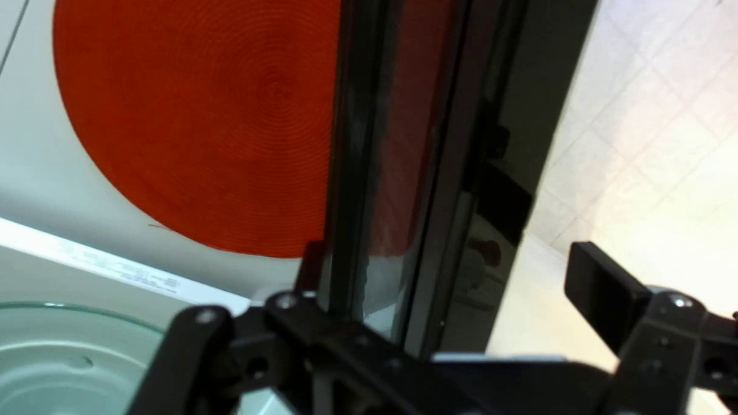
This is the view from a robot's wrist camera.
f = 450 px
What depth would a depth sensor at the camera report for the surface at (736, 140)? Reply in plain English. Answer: 1.428 m.
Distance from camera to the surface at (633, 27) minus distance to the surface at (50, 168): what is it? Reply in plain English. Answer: About 0.780 m further away.
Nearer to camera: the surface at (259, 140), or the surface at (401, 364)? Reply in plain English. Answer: The surface at (401, 364) is closest.
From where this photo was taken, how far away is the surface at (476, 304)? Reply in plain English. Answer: It's 0.183 m away.
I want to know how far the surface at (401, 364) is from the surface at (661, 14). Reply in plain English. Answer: About 1.444 m apart.
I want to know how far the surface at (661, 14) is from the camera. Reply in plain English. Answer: 1.185 m or so.
